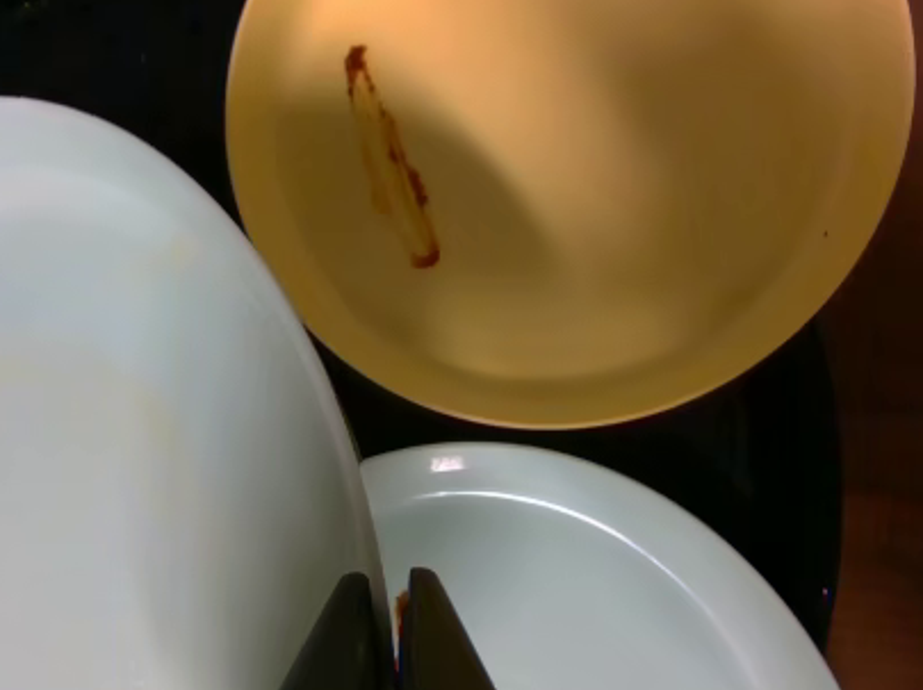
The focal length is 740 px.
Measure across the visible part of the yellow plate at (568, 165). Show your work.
Actual size ≈ 17.9 cm
Opposite edges: (235, 194), (889, 194)
Size in the image = 889 - 235 = 654 px
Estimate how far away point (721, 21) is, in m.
0.213
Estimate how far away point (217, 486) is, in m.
0.129
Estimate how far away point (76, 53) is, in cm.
25.1
